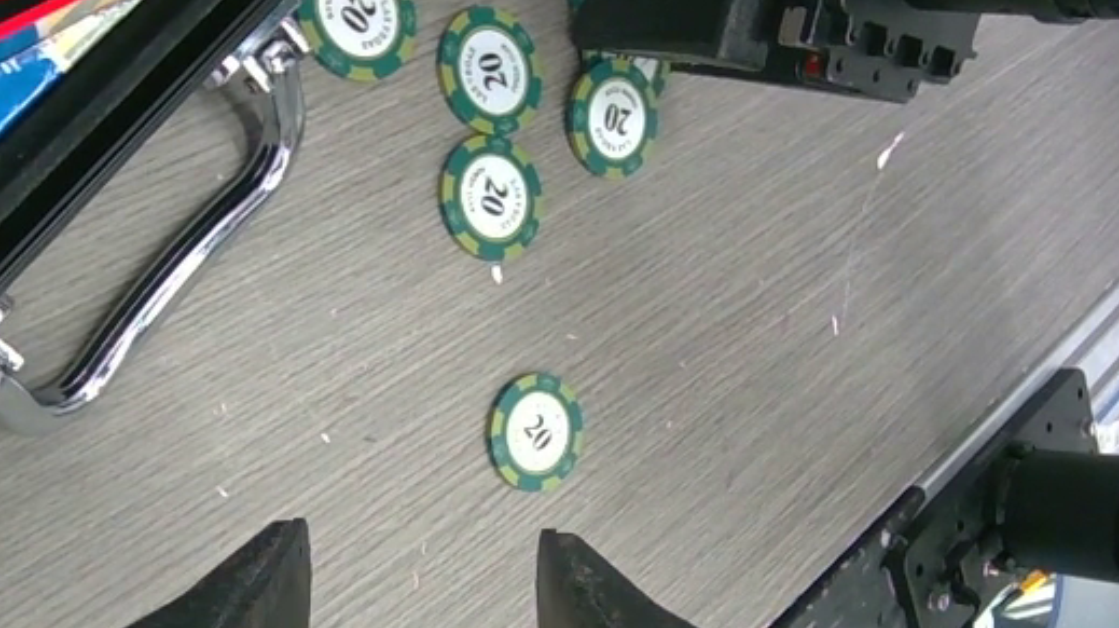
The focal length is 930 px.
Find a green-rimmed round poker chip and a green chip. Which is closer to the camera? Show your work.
Green-rimmed round poker chip: pixel (609, 102), depth ~ 32.6 cm
Green chip: pixel (490, 70), depth ~ 29.6 cm
Depths: 29.6 < 32.6
Closer: green chip
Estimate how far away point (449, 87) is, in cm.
28.9
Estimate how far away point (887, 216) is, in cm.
42.7
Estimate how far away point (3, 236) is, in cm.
19.2
